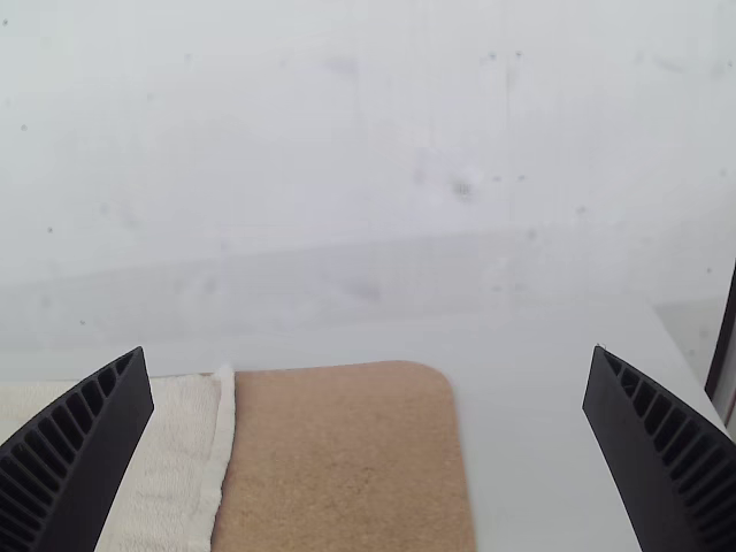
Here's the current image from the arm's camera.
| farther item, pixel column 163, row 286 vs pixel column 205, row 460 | pixel column 163, row 286 |
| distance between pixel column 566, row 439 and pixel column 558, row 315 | 5.5 inches |
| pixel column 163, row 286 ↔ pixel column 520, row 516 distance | 24.5 inches |
